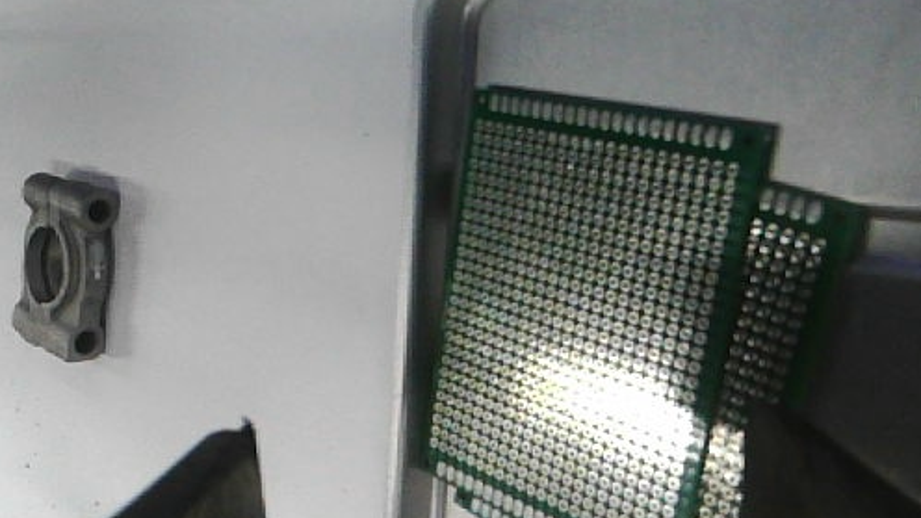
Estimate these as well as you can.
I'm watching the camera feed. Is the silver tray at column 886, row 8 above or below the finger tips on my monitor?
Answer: above
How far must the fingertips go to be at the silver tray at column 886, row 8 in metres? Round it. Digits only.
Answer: 0.09
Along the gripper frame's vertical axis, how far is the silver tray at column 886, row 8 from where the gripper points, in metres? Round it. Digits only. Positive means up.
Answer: 0.06
